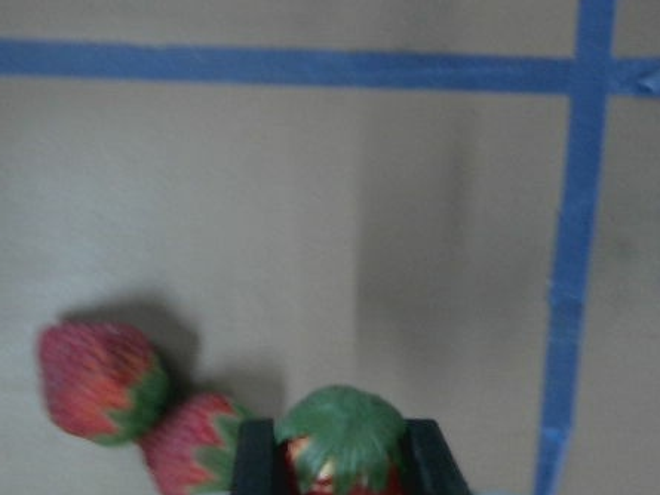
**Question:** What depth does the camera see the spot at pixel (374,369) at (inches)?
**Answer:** 8.1in

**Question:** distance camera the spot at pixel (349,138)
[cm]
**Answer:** 19.1cm

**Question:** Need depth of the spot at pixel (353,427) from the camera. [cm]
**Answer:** 13.8cm

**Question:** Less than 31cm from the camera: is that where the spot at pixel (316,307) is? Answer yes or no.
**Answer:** yes

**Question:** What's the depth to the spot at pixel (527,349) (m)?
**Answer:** 0.205m

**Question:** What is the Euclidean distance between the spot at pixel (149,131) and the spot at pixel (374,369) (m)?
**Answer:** 0.095m

